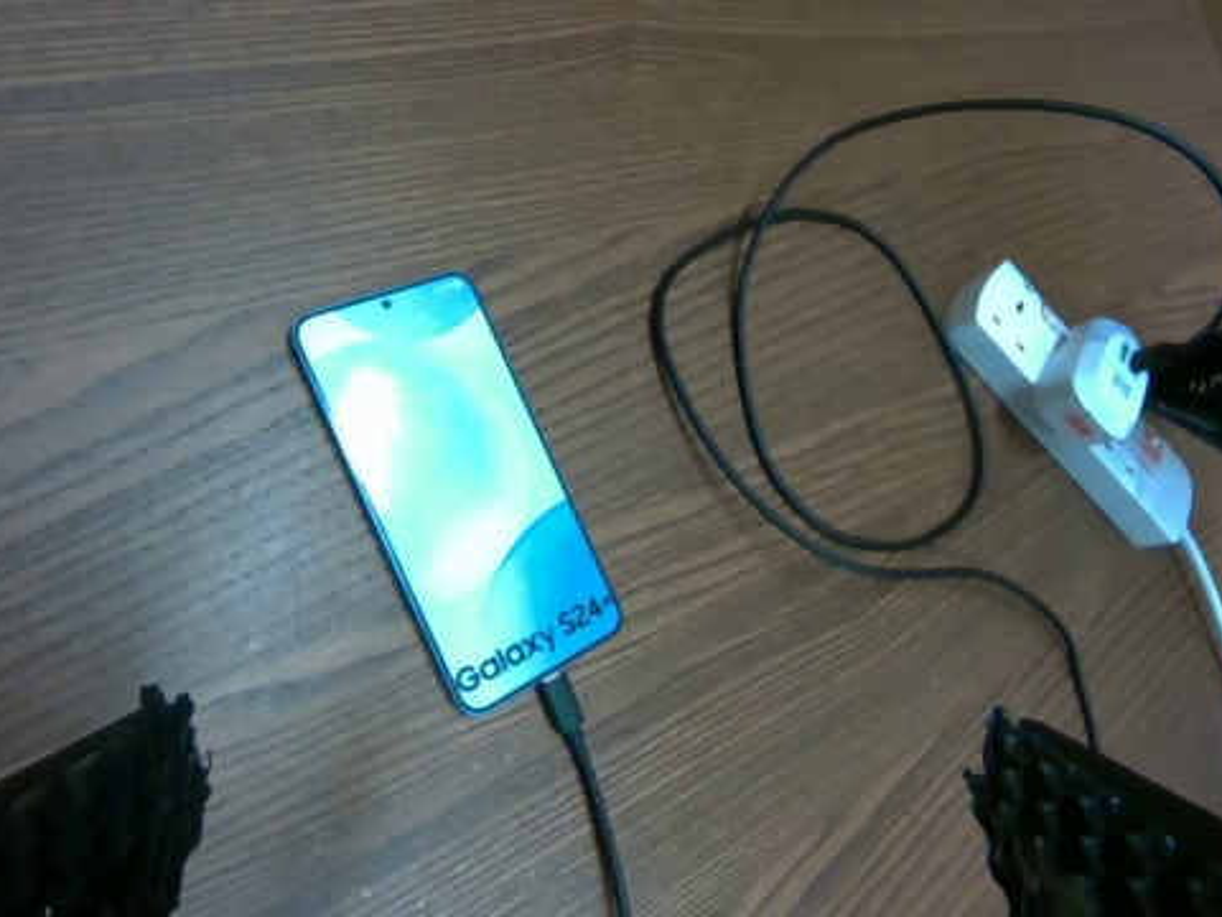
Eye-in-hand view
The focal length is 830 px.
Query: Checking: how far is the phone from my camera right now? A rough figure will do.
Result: around 31 centimetres
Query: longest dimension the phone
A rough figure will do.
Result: around 15 centimetres
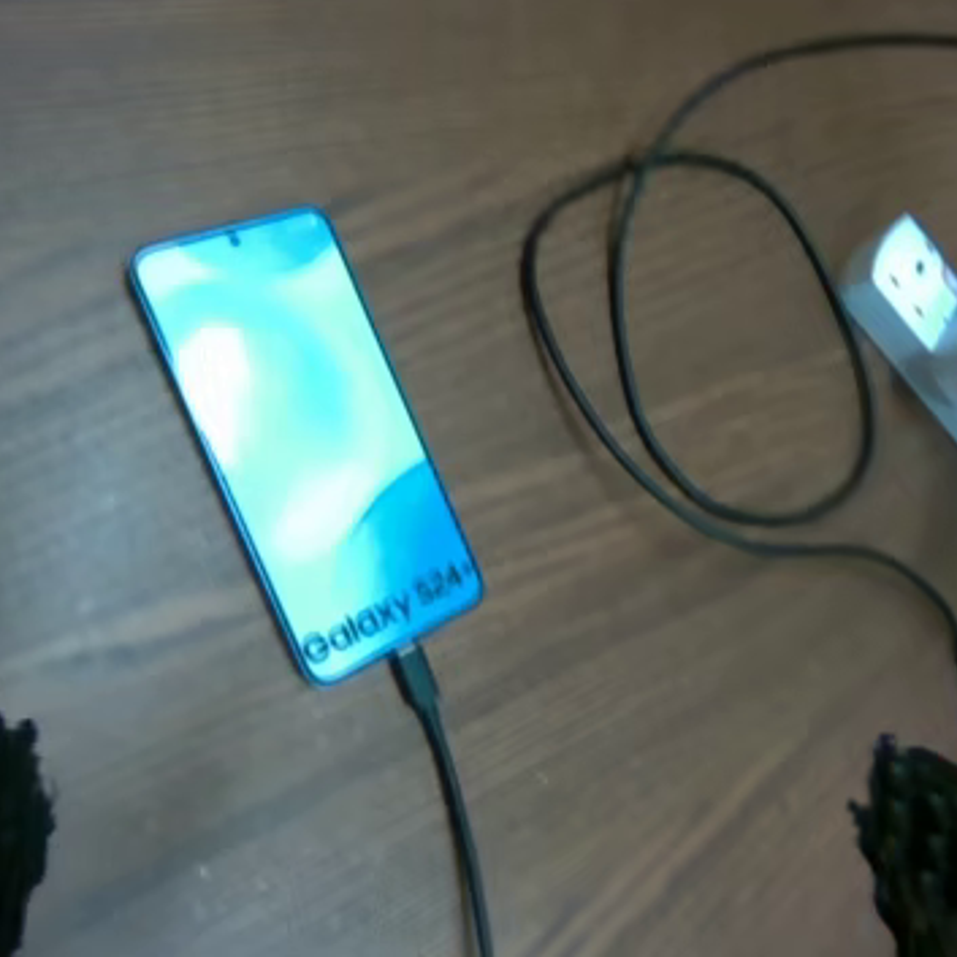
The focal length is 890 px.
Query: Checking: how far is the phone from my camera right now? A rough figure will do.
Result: around 30 centimetres
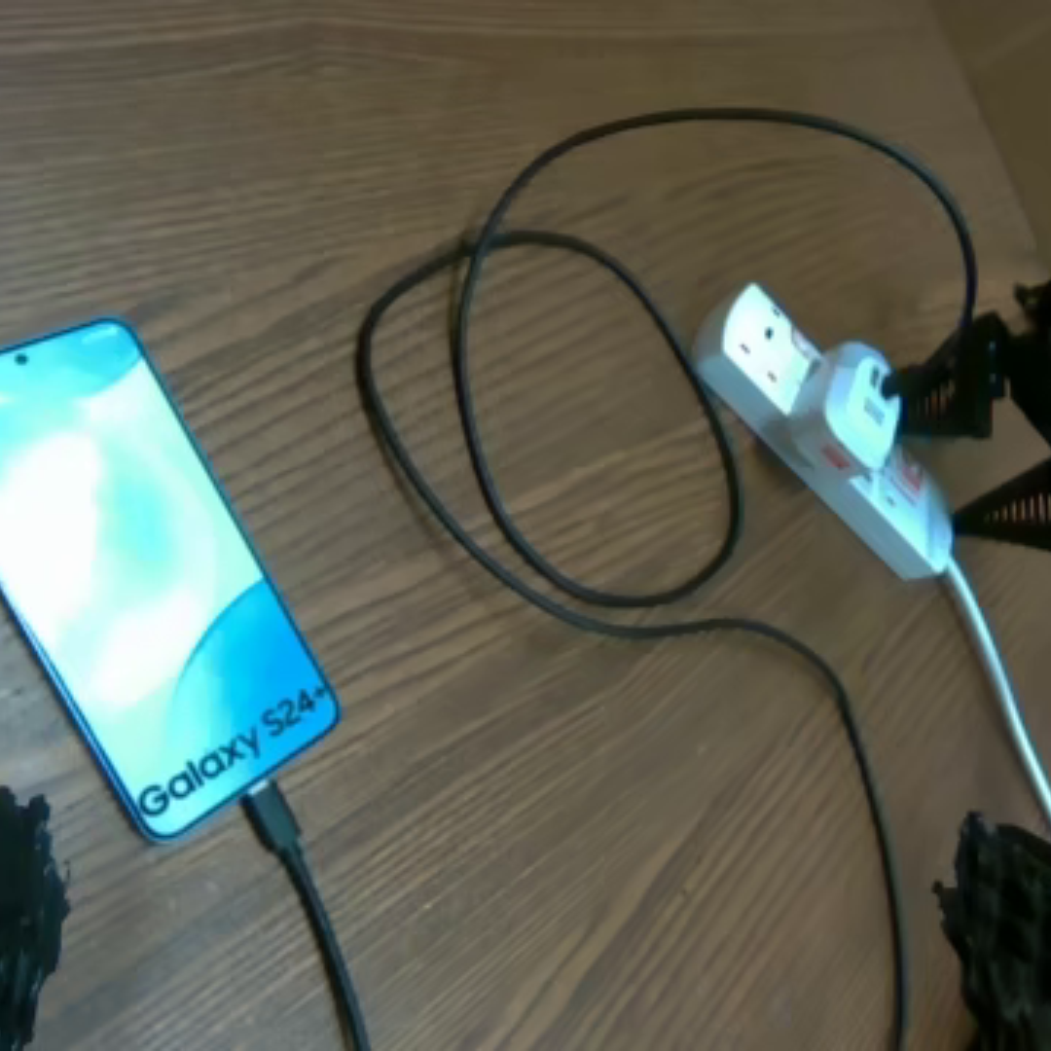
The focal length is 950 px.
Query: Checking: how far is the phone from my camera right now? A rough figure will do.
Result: around 29 centimetres
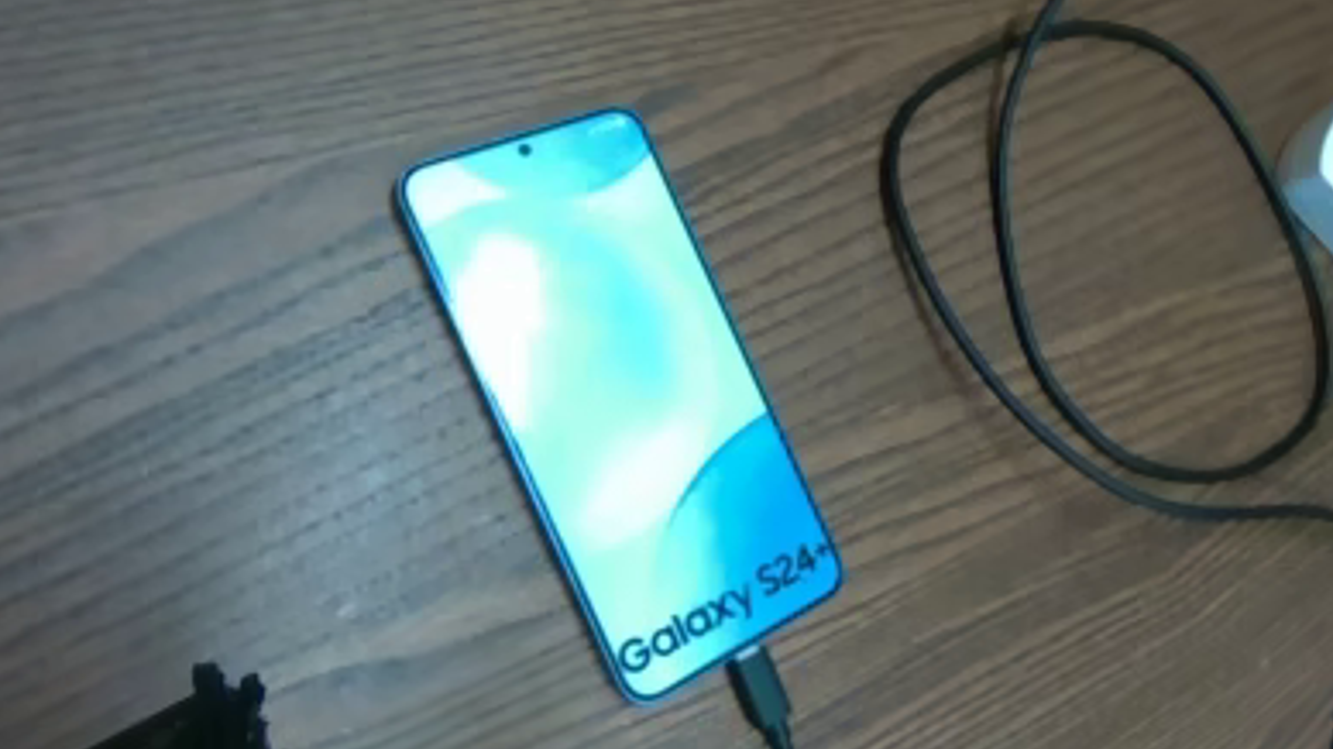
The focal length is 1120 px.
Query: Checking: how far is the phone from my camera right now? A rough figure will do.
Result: around 31 centimetres
